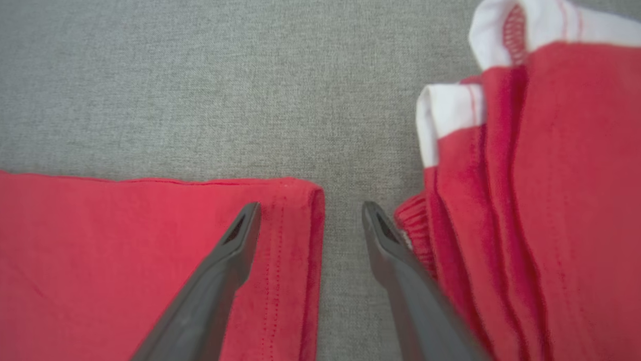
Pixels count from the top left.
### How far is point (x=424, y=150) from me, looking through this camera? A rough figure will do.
~8 cm.

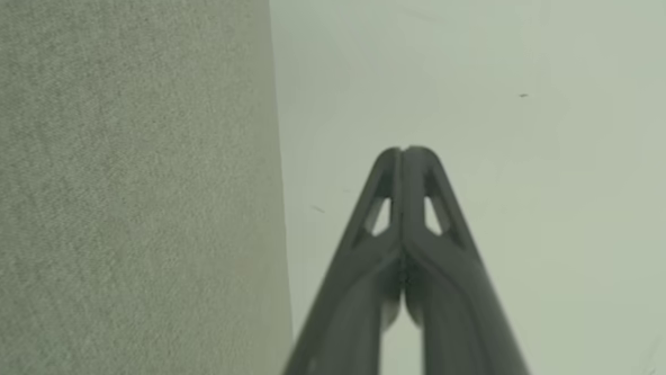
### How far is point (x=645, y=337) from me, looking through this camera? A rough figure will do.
~74 cm.

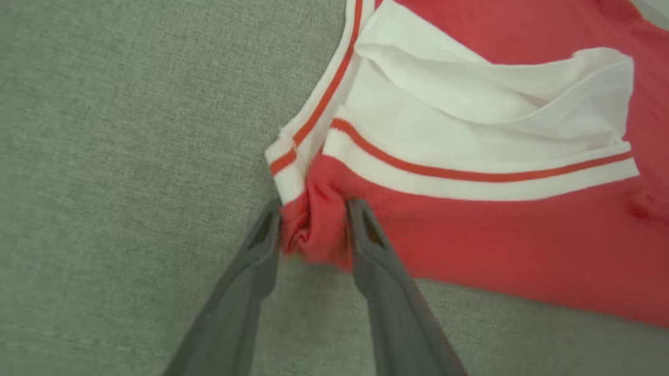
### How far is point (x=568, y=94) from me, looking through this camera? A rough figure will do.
~14 cm.

